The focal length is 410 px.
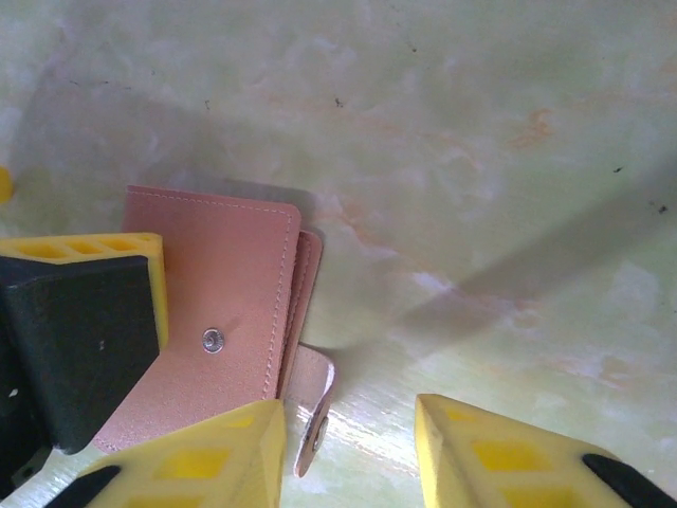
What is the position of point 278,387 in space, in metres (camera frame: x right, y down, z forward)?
(-0.023, 0.049, 0.152)

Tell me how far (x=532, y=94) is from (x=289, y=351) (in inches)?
4.68

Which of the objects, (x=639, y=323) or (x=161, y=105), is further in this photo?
(x=161, y=105)

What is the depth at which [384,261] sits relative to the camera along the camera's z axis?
0.471 ft

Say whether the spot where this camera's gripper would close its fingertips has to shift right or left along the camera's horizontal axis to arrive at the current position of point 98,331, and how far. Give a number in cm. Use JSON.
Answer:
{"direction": "left", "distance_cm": 6.6}

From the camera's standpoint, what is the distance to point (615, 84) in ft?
0.400

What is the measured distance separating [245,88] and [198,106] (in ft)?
0.070

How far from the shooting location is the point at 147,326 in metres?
0.125

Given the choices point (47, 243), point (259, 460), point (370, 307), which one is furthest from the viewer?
point (370, 307)

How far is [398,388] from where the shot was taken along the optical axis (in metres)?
0.144

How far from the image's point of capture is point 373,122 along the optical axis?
142mm

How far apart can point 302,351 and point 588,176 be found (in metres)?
0.112

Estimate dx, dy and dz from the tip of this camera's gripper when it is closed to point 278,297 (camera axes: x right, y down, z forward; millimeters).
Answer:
(-24, -21, 53)

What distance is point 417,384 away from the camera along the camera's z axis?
142mm

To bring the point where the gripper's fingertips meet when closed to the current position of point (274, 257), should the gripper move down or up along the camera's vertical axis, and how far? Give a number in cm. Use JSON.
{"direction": "up", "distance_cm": 3.5}

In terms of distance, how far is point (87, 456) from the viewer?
185 mm

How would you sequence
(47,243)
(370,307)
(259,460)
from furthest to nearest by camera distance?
1. (370,307)
2. (47,243)
3. (259,460)

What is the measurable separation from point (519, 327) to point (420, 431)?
0.061m

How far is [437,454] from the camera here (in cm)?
7.3

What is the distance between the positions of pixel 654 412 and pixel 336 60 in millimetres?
152

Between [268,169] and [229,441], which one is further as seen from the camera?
[268,169]

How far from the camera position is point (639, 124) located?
12.1 cm

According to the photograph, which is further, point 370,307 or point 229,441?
point 370,307

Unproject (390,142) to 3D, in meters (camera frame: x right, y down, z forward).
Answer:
(0.017, -0.038, 0.141)

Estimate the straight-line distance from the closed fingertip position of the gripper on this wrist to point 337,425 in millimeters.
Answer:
64

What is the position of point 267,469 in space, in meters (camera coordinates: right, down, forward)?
(-0.014, 0.040, 0.077)

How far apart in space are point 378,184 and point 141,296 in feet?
0.273
